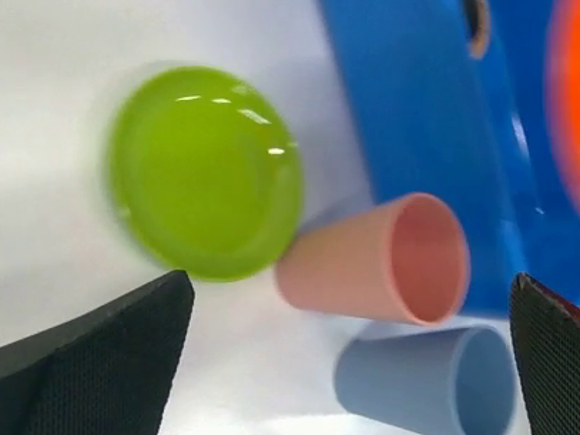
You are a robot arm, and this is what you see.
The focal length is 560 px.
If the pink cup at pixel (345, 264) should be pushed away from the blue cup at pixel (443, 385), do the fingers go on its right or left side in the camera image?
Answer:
right
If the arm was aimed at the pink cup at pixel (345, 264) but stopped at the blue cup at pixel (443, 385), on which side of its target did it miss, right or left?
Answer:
right
